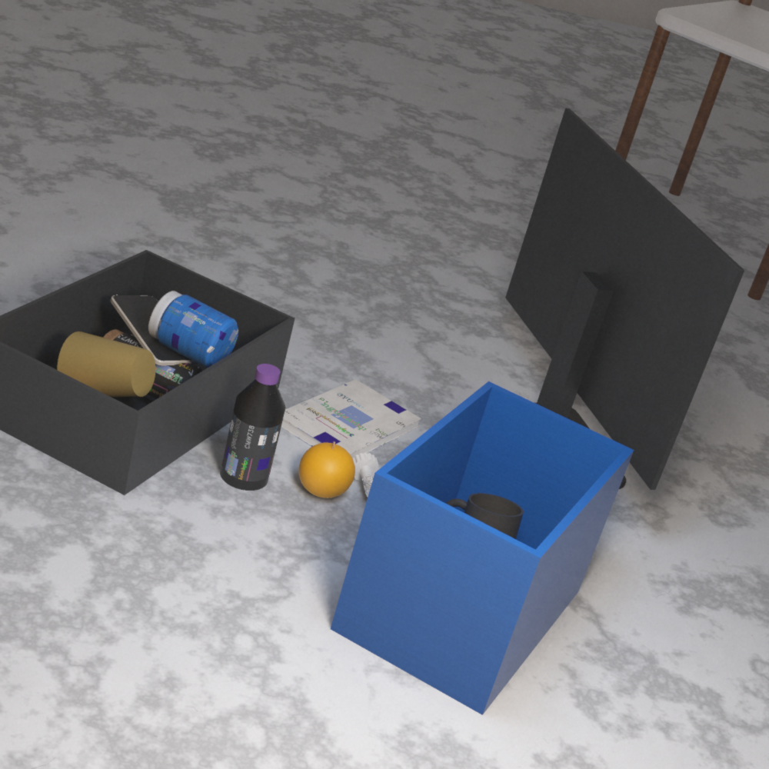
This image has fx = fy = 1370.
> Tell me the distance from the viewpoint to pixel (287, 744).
1.40 meters
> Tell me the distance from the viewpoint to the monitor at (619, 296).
1.89 meters
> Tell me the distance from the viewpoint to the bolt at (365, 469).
1.84 meters
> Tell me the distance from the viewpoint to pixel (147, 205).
2.47 meters
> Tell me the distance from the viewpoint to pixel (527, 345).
2.35 meters
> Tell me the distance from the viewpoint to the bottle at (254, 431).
1.73 meters
